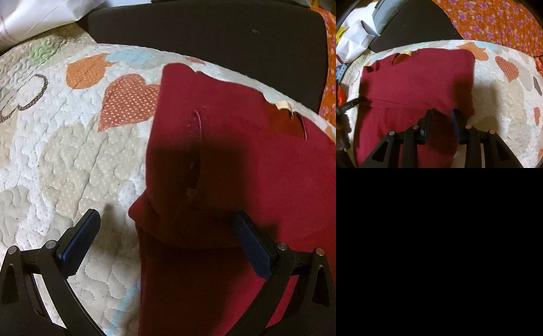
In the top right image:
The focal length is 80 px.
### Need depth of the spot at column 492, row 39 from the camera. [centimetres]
Maybe 23 cm.

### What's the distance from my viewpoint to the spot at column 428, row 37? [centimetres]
Looks like 29 cm.

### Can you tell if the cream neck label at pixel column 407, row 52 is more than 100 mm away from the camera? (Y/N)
Y.

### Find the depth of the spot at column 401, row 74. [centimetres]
Looks like 19 cm.

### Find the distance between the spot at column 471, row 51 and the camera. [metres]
Roughly 0.22 m.

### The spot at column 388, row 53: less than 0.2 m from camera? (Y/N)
N.

